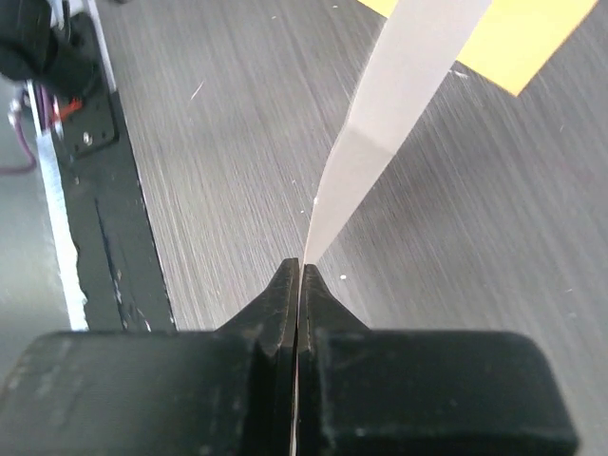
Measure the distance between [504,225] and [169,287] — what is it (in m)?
0.351

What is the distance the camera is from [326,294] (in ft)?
0.349

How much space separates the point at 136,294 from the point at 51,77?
0.265 meters

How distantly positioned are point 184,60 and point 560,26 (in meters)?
0.411

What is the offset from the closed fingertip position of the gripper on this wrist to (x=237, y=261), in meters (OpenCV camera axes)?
(-0.069, 0.018, 0.250)

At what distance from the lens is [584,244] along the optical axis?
1.089 feet

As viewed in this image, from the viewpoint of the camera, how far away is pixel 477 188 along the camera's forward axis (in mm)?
359

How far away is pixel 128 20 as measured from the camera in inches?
18.95

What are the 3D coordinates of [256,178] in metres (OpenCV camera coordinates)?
(-0.053, -0.054, 0.409)

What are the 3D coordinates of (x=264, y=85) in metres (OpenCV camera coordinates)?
(-0.047, -0.163, 0.425)

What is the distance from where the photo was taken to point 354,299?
0.367 meters

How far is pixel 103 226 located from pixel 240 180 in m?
0.179

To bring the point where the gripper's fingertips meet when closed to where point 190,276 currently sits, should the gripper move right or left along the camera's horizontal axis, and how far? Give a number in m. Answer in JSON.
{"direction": "left", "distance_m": 0.123}

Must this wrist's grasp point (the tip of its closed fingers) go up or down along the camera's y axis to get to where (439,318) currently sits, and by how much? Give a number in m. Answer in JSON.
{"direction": "down", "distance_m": 0.067}

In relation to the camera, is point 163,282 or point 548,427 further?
point 163,282

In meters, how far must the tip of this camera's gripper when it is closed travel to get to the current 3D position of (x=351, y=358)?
0.117

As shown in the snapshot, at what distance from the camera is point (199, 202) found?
41.9cm

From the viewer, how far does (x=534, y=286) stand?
33.5 centimetres

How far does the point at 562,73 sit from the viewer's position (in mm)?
358

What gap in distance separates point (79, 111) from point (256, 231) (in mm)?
285

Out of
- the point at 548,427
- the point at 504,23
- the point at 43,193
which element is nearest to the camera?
the point at 548,427

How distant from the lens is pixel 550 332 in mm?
327

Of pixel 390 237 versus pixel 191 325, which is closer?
pixel 390 237

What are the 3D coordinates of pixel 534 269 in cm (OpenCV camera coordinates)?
(21.0, 3.8, 33.8)

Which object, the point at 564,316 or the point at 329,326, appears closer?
the point at 329,326

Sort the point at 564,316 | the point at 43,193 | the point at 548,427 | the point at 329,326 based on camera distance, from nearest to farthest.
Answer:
1. the point at 548,427
2. the point at 329,326
3. the point at 564,316
4. the point at 43,193

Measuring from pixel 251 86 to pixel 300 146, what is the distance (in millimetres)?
97
